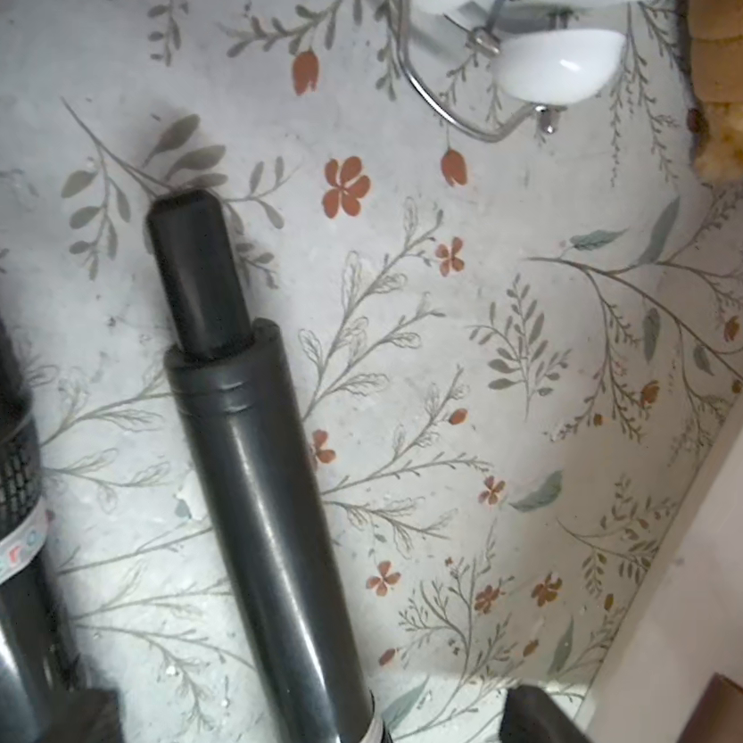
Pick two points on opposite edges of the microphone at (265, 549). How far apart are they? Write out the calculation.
Actual size: about 3.0 cm
Opposite edges: (224, 560), (328, 533)
Apparent size = sqrt((328 - 224)^2 + (560 - 533)^2) = 107 px
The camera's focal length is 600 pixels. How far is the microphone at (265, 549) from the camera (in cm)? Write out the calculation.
Distance = focal length * actual size / apparent size = 600 * 3.0 / 107 = 16.8 cm
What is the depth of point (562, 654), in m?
0.28
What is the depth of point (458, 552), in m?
0.24
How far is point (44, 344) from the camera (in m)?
0.15
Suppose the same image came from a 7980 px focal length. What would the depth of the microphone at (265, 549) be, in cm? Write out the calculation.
Distance = focal length * actual size / apparent size = 7980 * 3.0 / 107 = 223.7 cm
